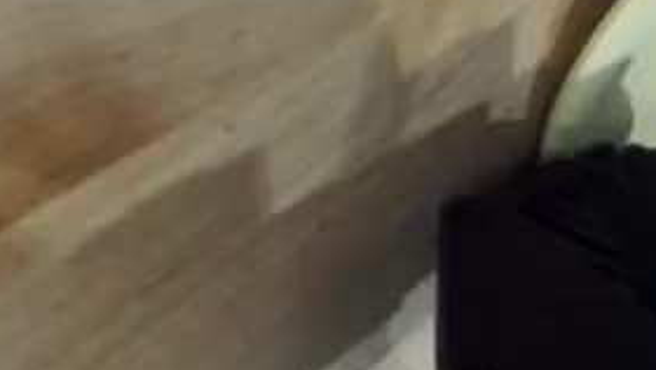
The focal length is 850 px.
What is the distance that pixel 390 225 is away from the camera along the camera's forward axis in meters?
0.163

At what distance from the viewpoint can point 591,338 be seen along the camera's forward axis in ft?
0.403

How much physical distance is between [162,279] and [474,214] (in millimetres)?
62

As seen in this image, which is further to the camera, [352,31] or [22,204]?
[352,31]

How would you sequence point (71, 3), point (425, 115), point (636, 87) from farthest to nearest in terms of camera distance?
1. point (636, 87)
2. point (425, 115)
3. point (71, 3)

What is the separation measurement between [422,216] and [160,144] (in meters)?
0.071

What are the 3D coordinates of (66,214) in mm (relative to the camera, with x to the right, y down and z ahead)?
(-32, 3, 109)

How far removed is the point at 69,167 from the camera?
0.106m

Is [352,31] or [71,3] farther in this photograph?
[352,31]

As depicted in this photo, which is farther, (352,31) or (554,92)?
(554,92)

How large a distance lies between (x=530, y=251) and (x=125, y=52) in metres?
0.078

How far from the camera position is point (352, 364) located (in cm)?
17.9

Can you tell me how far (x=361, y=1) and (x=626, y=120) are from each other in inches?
3.72

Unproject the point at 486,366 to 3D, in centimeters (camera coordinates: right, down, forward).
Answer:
(2.2, 2.5, 12.0)

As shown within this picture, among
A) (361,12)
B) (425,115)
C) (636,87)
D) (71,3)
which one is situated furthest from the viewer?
(636,87)

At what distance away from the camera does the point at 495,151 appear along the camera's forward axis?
0.614 ft

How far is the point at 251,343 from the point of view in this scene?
0.494ft

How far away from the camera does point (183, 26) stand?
10.7 centimetres

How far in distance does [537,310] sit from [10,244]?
2.92 inches

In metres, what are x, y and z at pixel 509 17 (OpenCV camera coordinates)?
(0.034, -0.032, 0.157)

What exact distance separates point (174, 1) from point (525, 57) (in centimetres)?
8.8

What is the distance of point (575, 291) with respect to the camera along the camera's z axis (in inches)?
5.21

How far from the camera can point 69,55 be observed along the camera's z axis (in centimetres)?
9.8
